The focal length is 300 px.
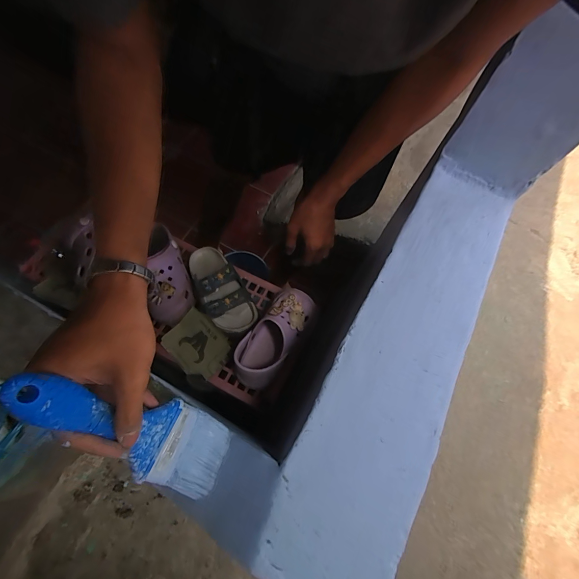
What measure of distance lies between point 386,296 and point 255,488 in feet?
0.838

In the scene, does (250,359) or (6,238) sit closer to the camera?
(250,359)

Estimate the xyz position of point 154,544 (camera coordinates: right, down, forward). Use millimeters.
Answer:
(-273, 513, 570)

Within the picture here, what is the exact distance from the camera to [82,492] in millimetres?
589

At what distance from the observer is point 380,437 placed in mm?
308

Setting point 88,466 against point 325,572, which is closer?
point 325,572

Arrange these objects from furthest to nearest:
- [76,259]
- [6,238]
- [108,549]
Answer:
1. [6,238]
2. [108,549]
3. [76,259]

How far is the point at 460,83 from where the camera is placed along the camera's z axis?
33.6 cm

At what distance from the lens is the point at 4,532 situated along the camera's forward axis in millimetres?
534

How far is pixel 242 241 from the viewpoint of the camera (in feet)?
3.947

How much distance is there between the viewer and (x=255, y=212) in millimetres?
1294

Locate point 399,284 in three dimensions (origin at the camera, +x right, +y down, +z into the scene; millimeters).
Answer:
(136, -5, 391)

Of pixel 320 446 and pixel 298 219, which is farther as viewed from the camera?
pixel 298 219

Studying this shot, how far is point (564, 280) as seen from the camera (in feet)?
3.542

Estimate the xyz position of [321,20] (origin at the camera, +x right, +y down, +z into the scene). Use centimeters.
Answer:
(2.3, -20.7, 24.6)

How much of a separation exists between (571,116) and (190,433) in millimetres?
534

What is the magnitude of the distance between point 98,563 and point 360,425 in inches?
25.80

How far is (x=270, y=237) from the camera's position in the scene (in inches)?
49.14

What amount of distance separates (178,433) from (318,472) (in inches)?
5.48

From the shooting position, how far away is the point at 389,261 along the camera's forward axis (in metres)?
0.402

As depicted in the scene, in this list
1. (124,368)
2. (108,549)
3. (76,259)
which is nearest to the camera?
(124,368)

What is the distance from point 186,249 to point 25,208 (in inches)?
47.79

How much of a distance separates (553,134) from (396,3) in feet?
0.933
